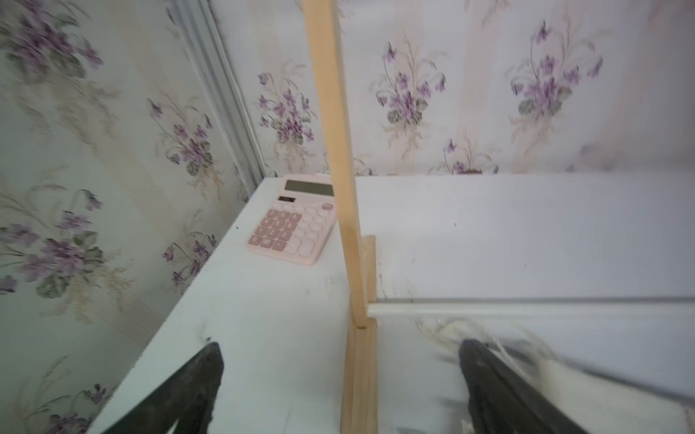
Centering the tool tip on the pink calculator seen at (x=297, y=221) calls for a sideways translation of 3 inches to the left.
Centering the tool tip on the fringe seen at (x=462, y=331) calls for a sideways translation of 5 inches to the right.
The approach depth from the fingertips to the fringe seen at (x=462, y=331) is about 4 inches.
For the fingertips to be even with the pink calculator seen at (x=297, y=221), the arm must advance 10 inches.
